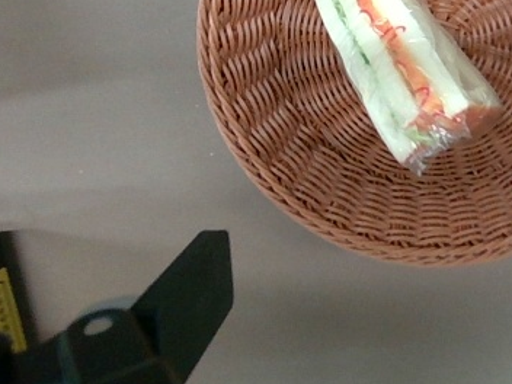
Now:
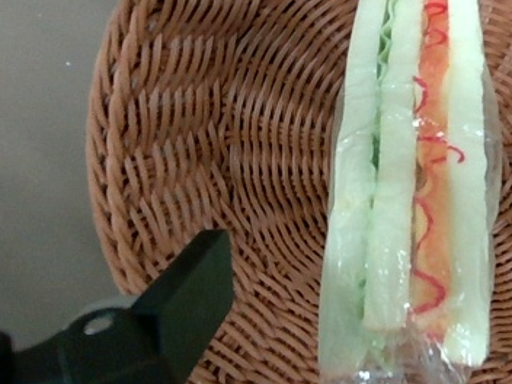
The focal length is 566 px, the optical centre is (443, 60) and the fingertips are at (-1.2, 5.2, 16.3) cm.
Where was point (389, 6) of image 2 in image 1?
out of view
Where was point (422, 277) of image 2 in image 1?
[417, 91]
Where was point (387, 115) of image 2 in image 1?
[359, 38]
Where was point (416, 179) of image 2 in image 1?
[389, 54]
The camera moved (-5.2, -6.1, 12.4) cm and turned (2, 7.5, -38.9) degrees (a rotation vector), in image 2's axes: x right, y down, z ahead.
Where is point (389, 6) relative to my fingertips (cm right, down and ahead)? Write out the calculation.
Match in image 1: out of view, so can't triangulate
Depth by eye ≈ 22.1 cm
Right of the camera = (x - centre x) · depth / focal length = (389 - 443) · 22.1 / 566 = -2.1 cm
Down from the camera = (y - centre y) · depth / focal length = (6 - 60) · 22.1 / 566 = -2.1 cm
Offset = (right, down, depth) - fingertips = (-2.1, -2.1, 22.1) - (-1.2, 5.2, 16.3) = (-0.9, -7.3, 5.8) cm
Between the fingers? no
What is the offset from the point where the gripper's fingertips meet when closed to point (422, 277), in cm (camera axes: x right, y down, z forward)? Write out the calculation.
Match in image 1: (417, 91)
Lens distortion: small
Without the rotation = (417, 91) rotated by (-2, -7.5, 38.9) degrees = (327, 62)
Shift in y = 62 - 277 = -215 px
Pixels from centre = 62 - 60 = 2 px
Depth = (focal length · move down - pixels from centre · move ahead) / shift = (566 · (-6.1) - 2 · 12.4) / (-215) = (-3452.6 - 24.8) / (-215) = -3477.4 / (-215) = 16.2 cm
Right of the camera = (x - centre x) · depth / focal length = (422 - 443) · 16.2 / 566 = -0.6 cm
Down from the camera = (y - centre y) · depth / focal length = (277 - 60) · 16.2 / 566 = 6.2 cm
Offset = (right, down, depth) - fingertips = (-0.6, 6.2, 16.2) - (-1.2, 5.2, 16.3) = (0.6, 1.0, -0.1) cm
Between the fingers? yes
